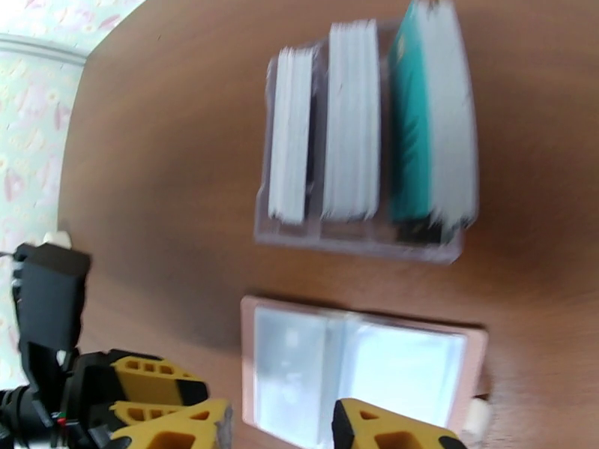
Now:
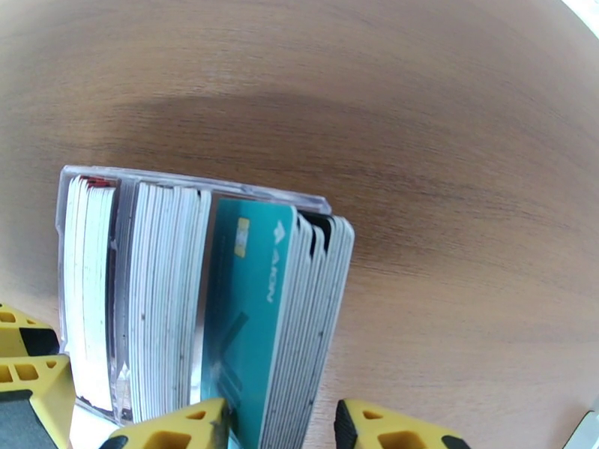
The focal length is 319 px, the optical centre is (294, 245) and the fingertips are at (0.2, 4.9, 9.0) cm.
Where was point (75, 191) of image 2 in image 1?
[283, 58]
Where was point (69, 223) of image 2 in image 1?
[279, 84]
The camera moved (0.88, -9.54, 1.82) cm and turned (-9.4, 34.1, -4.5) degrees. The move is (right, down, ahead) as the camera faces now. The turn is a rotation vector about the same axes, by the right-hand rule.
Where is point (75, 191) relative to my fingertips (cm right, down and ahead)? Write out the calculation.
Same point in image 1: (283, 58)
Lens distortion: too large to triangulate
Depth ≈ 8.1 cm
Right of the camera ≈ -7.0 cm
Down from the camera ≈ -1.7 cm
Offset = (right, down, depth) - fingertips = (-7.0, -1.7, 8.1) - (0.2, 4.9, 9.0) = (-7.2, -6.6, -0.9) cm
Is that point where the fingertips would close? no
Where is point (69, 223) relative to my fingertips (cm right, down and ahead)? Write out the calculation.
Same point in image 1: (279, 84)
Lens distortion: too large to triangulate
Depth ≈ 8.3 cm
Right of the camera ≈ -7.4 cm
Down from the camera ≈ -0.7 cm
Offset = (right, down, depth) - fingertips = (-7.4, -0.7, 8.3) - (0.2, 4.9, 9.0) = (-7.6, -5.6, -0.7) cm
Is that point where the fingertips would close? no
